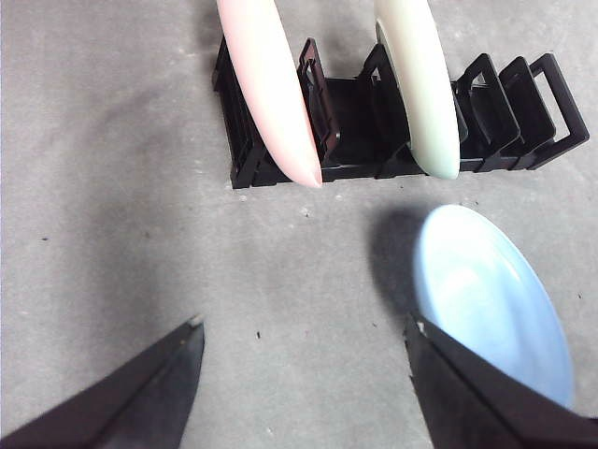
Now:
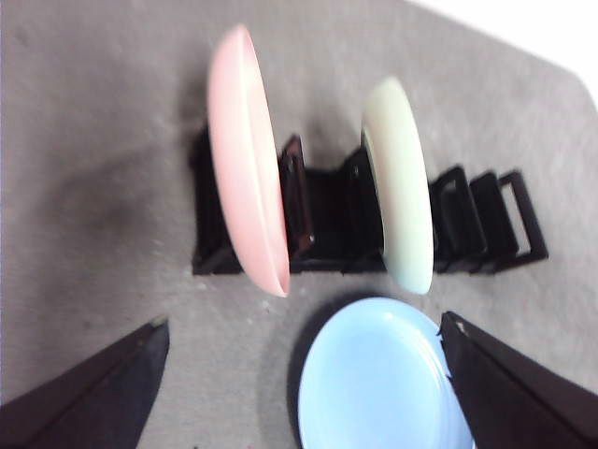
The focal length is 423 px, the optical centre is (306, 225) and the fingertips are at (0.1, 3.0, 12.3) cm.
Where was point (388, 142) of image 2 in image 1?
[402, 28]
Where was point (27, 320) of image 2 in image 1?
[96, 234]
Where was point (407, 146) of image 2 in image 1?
[420, 25]
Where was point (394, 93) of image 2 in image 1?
out of view
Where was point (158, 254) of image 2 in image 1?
[199, 172]
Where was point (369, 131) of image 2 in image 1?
[382, 21]
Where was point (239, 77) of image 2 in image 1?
out of view
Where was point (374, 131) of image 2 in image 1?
[387, 19]
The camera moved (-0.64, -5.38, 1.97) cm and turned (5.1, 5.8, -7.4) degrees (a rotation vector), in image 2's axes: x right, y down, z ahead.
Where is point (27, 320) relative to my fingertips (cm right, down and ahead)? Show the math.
Same point in image 1: (96, 234)
Lens distortion: small
Corrected for the turn = (96, 234) rotated by (-5.1, -5.8, 7.4) degrees = (37, 242)
Parallax in y = 242 - 320 = -78 px
Pixels from centre = 242 - 225 = 17 px
Depth = (focal length * move down - pixels from centre * move ahead) / parallax = (423 * (-5.38) - 17 * 1.97) / (-78) = (-2275.74 - 33.49) / (-78) = -2309.23 / (-78) = 29.6 cm
Right of the camera = (x - centre x) * depth / focal length = (27 - 306) * 29.6 / 423 = -19.5 cm
Down from the camera = (y - centre y) * depth / focal length = (320 - 225) * 29.6 / 423 = 6.6 cm
Offset = (right, down, depth) - fingertips = (-19.5, 6.6, 29.6) - (0.1, 3.0, 12.3) = (-19.6, 3.6, 17.3) cm
If I closed now, would that point be between the fingertips? no
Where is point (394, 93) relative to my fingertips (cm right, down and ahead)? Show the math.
Same point in image 1: out of view, so can't triangulate
Depth: about 33.5 cm
Right of the camera = (x - centre x) * depth / focal length = (394 - 306) * 33.5 / 423 = 7.0 cm
Down from the camera = (y - centre y) * depth / focal length = (93 - 225) * 33.5 / 423 = -10.5 cm
Offset = (right, down, depth) - fingertips = (7.0, -10.5, 33.5) - (0.1, 3.0, 12.3) = (6.9, -13.5, 21.2) cm
If I closed now, would that point be between the fingertips? no
